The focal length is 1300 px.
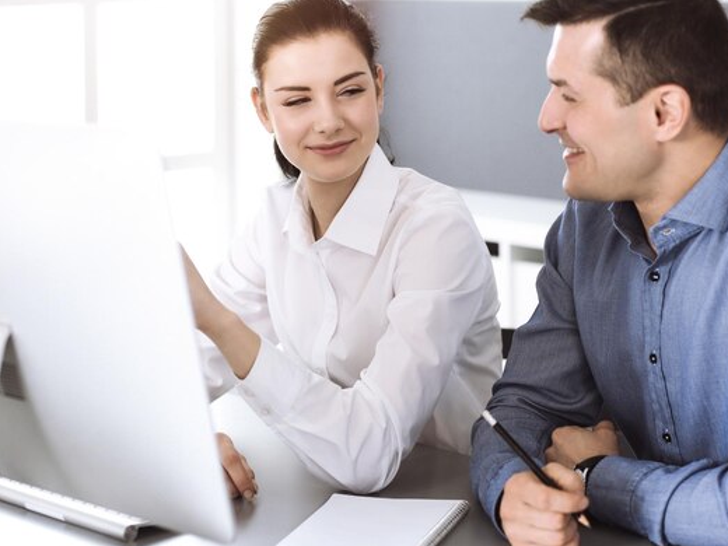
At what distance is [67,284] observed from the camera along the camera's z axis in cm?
127

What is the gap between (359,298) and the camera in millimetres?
2259

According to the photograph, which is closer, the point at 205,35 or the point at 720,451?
the point at 720,451

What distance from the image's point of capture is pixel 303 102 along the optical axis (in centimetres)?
221

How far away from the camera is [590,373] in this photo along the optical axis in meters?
2.06

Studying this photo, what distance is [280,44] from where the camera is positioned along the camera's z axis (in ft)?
7.26

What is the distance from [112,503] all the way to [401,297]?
77cm

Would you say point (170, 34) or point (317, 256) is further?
point (170, 34)

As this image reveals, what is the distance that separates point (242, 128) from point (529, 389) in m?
2.89

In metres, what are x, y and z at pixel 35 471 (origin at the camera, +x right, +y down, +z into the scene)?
(-0.37, 0.22, 1.47)

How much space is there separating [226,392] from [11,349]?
0.94 m

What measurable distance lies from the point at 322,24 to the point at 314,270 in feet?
1.40

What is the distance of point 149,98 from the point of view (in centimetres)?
442

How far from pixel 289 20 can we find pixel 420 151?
2.33 metres

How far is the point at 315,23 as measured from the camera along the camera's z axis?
7.29 feet

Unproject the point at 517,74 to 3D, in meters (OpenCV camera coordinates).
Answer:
(0.50, -0.64, 4.23)

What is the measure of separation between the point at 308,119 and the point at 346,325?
1.17 feet

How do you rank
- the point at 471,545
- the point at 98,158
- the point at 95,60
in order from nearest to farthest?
the point at 98,158 → the point at 471,545 → the point at 95,60

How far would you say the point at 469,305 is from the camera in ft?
7.02

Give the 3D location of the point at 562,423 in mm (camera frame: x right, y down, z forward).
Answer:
(310, 236, 2034)

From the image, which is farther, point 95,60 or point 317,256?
point 95,60

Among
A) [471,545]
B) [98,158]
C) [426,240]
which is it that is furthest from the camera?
[426,240]

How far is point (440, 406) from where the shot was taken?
2.30 meters
